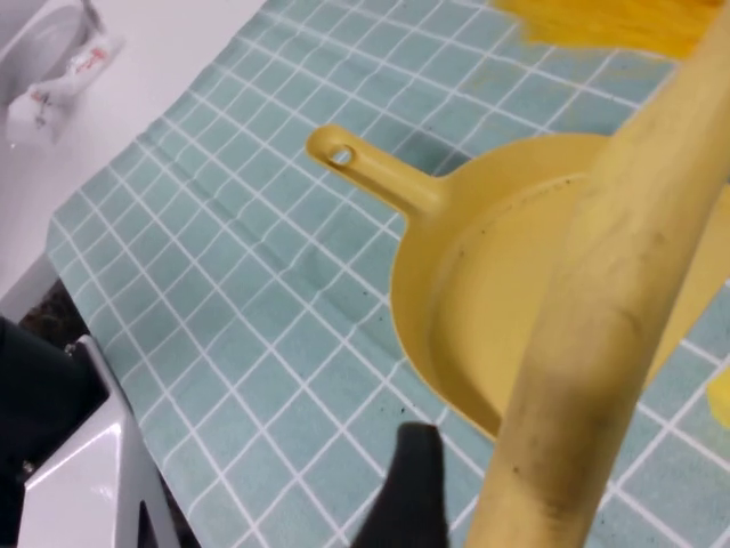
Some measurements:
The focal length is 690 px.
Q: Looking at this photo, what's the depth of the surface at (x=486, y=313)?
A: 426 mm.
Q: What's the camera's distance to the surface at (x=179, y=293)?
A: 587 mm.
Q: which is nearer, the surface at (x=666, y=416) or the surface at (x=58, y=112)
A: The surface at (x=666, y=416).
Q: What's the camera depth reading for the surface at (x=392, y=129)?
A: 558 mm.
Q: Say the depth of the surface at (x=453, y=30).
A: 579 mm.
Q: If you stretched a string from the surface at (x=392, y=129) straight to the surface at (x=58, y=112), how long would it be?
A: 561 mm.
